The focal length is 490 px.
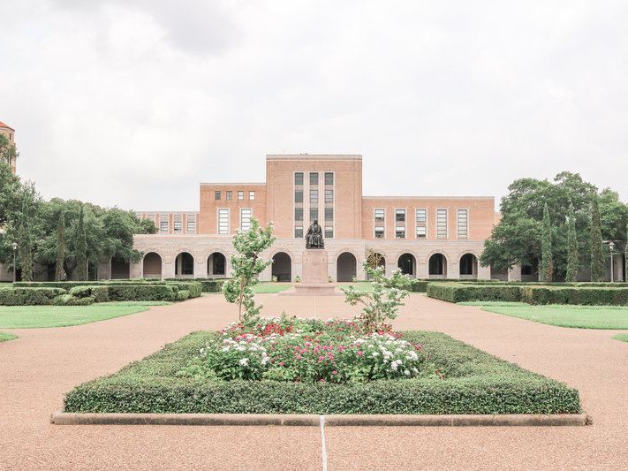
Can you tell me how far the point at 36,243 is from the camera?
149 ft

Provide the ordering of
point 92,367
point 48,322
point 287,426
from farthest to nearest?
point 48,322
point 92,367
point 287,426

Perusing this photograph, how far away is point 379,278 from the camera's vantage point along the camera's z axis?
376 inches

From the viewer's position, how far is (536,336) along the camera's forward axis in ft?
38.4

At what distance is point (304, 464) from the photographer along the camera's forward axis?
422 cm

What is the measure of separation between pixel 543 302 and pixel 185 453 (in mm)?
19849

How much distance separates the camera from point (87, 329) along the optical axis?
42.9 feet

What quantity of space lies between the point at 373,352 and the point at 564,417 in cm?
237

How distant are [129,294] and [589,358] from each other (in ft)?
65.7

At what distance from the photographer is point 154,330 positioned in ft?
42.5

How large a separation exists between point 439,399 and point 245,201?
192 feet

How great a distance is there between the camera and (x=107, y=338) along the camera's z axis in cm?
1131

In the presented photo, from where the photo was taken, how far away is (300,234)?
60086 mm

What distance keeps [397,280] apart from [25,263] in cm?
3784

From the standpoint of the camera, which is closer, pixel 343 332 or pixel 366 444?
pixel 366 444

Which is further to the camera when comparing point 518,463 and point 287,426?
point 287,426

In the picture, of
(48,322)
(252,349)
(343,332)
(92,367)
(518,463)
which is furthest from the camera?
(48,322)

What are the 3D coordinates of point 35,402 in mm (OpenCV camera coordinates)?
(-3407, 2045, 6080)

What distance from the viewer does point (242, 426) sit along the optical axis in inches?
204

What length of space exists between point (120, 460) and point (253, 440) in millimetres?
1193

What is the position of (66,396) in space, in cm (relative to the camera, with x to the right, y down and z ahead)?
(-274, 178, 551)

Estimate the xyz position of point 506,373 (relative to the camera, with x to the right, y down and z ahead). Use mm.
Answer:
(2456, 1757, 6256)

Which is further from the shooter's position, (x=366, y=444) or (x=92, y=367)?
(x=92, y=367)
